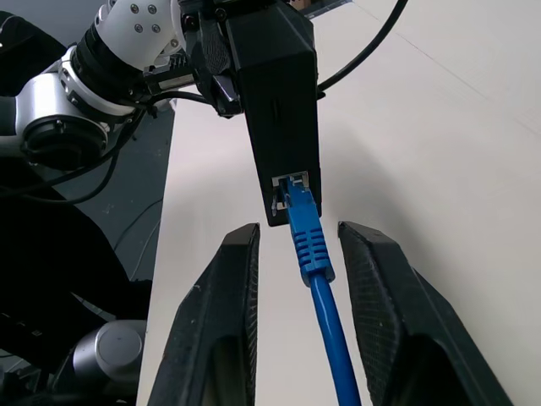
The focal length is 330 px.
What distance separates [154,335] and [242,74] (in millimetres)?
279

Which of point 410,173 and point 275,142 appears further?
point 410,173

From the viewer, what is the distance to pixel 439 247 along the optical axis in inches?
9.74

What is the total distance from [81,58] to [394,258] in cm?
26.4

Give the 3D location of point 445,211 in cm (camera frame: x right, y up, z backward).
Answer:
(14.3, -0.8, -26.5)

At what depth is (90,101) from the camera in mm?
257

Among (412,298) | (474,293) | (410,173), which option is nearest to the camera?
(412,298)

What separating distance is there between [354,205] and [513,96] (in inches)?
7.71

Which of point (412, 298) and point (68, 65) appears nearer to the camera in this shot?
point (412, 298)

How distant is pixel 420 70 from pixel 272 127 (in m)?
0.363

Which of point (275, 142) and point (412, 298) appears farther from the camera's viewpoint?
point (275, 142)

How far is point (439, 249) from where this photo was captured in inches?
9.73

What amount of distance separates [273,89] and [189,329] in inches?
3.15

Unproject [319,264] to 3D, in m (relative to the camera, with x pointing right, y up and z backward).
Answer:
(0.016, -0.019, -0.099)

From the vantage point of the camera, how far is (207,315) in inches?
2.46

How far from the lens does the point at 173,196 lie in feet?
1.358

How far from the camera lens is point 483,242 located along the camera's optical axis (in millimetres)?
238

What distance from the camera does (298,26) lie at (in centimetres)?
11.4

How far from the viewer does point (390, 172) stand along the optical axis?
0.312 metres

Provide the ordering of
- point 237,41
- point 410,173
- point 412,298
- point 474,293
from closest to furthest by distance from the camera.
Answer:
point 412,298, point 237,41, point 474,293, point 410,173

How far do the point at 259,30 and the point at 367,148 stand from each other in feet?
0.826

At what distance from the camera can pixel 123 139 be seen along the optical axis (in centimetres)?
30.4

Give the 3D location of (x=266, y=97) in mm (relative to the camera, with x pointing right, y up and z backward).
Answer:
(0, 35, -112)
